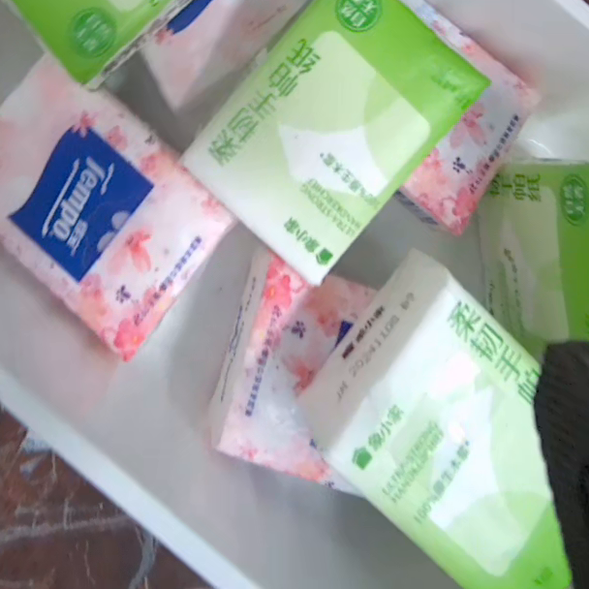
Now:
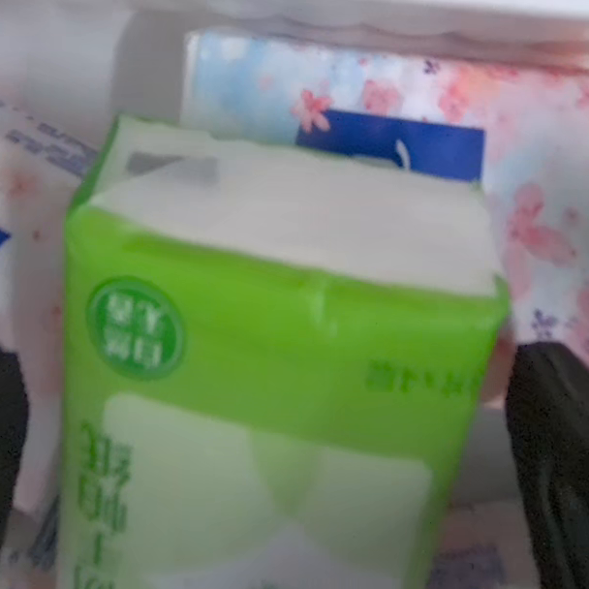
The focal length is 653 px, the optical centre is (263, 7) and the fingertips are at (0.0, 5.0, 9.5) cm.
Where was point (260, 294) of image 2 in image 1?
[413, 22]
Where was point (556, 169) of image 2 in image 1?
[495, 104]
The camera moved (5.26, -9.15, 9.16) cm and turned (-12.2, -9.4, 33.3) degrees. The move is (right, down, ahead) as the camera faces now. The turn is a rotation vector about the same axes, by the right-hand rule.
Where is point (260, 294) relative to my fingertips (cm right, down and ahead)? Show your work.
Same point in image 1: (413, 22)
Lens distortion: small
Without the rotation = (413, 22) rotated by (12.2, 9.4, -33.3) degrees = (473, -239)
Disparity in y = -239 - 294 = -533 px
Pixels from centre = -239 - 7 = -246 px
Depth = (focal length · move down - pixels from centre · move ahead) / disparity = (653 · (-9.15) - (-246) · 9.16) / (-533) = (-5974.95 - (-2253.36)) / (-533) = -3721.59 / (-533) = 7.0 cm
Right of the camera ≈ 0.0 cm
Down from the camera ≈ 2.9 cm
Offset = (right, down, depth) - fingertips = (0.0, 2.9, 7.0) - (0.0, 5.0, 9.5) = (0.0, -2.1, -2.5) cm
If I closed now, would that point be between the fingertips? no
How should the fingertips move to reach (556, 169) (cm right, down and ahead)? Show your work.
Same point in image 1: (495, 104)
Lens distortion: small
Without the rotation = (495, 104) rotated by (12.2, 9.4, -33.3) degrees = (599, -215)
Disparity in y = -215 - 169 = -384 px
Pixels from centre = -215 - 7 = -222 px
Depth = (focal length · move down - pixels from centre · move ahead) / disparity = (653 · (-9.15) - (-222) · 9.16) / (-384) = (-5974.95 - (-2033.52)) / (-384) = -3941.43 / (-384) = 10.3 cm
Right of the camera ≈ 4.6 cm
Down from the camera ≈ 2.4 cm
Offset = (right, down, depth) - fingertips = (4.6, 2.4, 10.3) - (0.0, 5.0, 9.5) = (4.6, -2.6, 0.8) cm
If I closed now, would that point be between the fingertips? no
